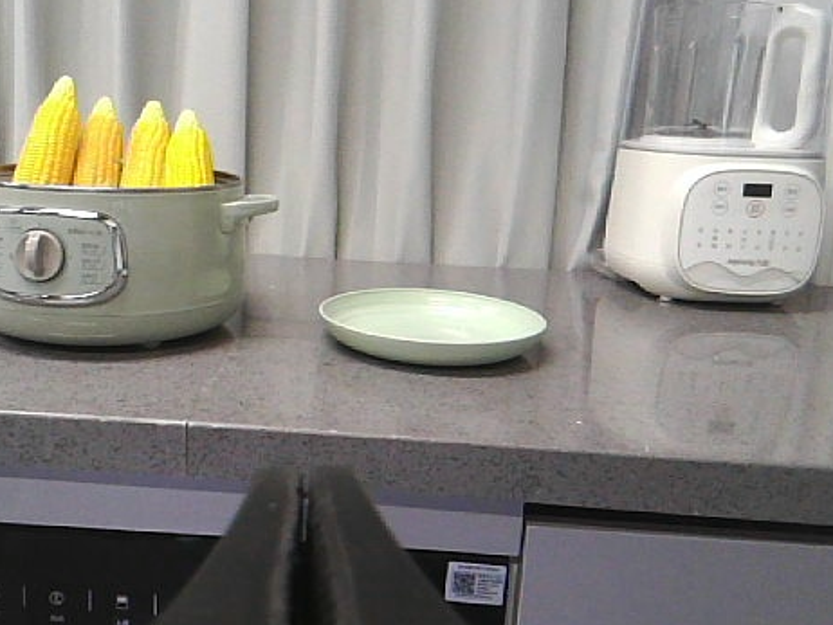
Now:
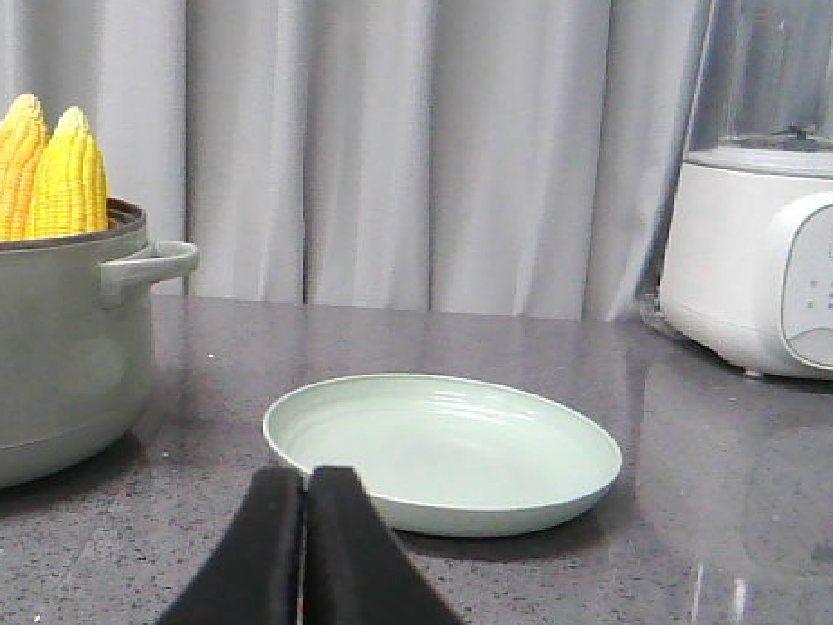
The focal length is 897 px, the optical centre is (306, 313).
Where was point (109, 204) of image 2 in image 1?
[214, 173]
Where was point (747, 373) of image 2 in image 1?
[660, 299]
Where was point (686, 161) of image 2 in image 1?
[620, 146]
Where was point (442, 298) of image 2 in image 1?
[442, 254]
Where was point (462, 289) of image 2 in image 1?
[457, 247]
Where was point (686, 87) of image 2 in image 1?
[622, 91]
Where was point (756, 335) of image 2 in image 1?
[663, 269]
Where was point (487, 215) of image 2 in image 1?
[475, 189]
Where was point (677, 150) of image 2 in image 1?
[615, 139]
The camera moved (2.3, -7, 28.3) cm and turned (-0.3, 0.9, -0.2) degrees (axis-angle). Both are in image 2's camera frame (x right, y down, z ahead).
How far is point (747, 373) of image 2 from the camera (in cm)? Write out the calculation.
Match in image 1: (660, 299)
Lens distortion: small
Without the rotation = (660, 299) rotated by (0.3, -0.9, 0.2) degrees = (644, 296)
Parallax in x = 644 - 747 = -103 px
Pixels from centre = 644 - 306 = 338 px
Depth = (focal length · move right - pixels from centre · move ahead) / parallax = (897 · 2.3 - 338 · 28.3) / (-103) = (2063.1 - 9565.4) / (-103) = -7502.3 / (-103) = 72.8 cm
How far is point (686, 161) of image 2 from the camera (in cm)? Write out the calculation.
Match in image 1: (620, 146)
Lens distortion: small
Without the rotation = (620, 146) rotated by (0.3, -0.9, 0.2) degrees = (605, 143)
Parallax in x = 605 - 686 = -81 px
Pixels from centre = 605 - 306 = 299 px
Depth = (focal length · move right - pixels from centre · move ahead) / parallax = (897 · 2.3 - 299 · 28.3) / (-81) = (2063.1 - 8461.7) / (-81) = -6398.6 / (-81) = 79.0 cm
